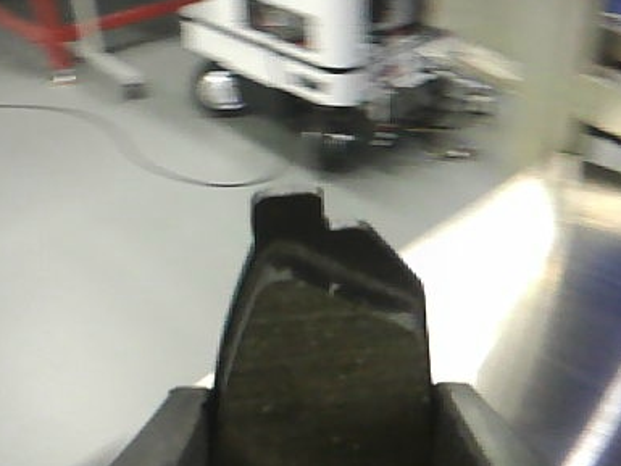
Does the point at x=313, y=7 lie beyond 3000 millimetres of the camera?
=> no
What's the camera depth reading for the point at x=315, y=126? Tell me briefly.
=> It's about 2255 millimetres away.
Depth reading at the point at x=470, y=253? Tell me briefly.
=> 581 millimetres from the camera.
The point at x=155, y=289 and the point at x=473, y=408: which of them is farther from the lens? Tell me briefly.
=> The point at x=155, y=289 is the more distant one.
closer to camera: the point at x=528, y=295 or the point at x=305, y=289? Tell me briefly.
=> The point at x=305, y=289 is nearer.
